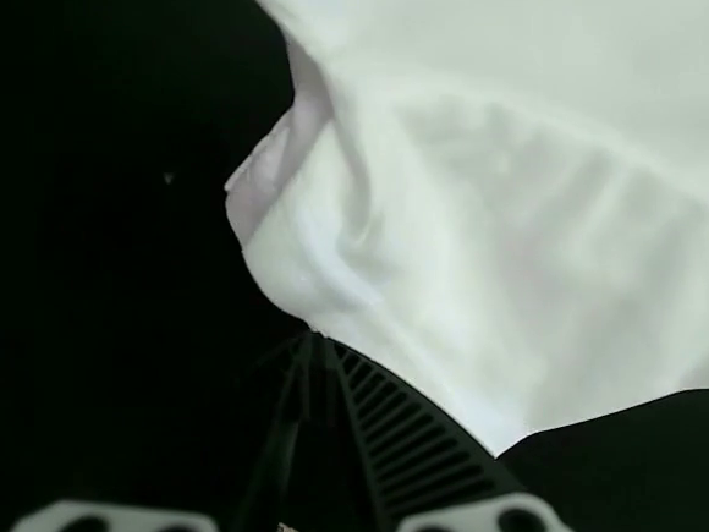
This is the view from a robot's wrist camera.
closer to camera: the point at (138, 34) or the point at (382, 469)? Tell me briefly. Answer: The point at (382, 469), by the look of it.
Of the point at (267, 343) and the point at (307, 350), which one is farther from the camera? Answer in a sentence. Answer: I think the point at (267, 343).
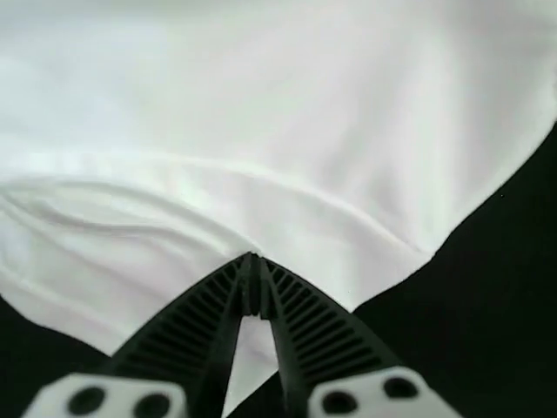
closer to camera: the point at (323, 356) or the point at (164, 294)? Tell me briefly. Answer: The point at (323, 356), by the look of it.
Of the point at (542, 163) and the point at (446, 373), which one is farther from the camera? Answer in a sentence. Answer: I think the point at (446, 373).
